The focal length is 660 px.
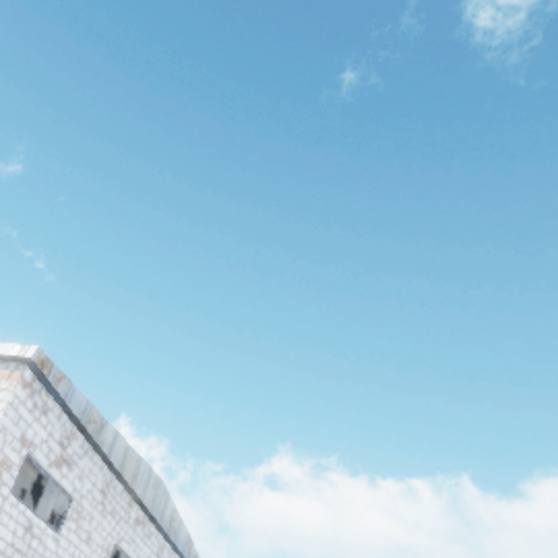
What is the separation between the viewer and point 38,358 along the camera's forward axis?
47.2 feet

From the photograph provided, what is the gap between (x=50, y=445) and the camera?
15.5m

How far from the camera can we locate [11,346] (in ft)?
47.5

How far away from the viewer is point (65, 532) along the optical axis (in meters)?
16.4

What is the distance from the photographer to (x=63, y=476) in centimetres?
1618

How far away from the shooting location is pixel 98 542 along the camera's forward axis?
18240 millimetres

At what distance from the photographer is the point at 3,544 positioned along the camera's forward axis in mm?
13660

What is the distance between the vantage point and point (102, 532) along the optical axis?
1848cm
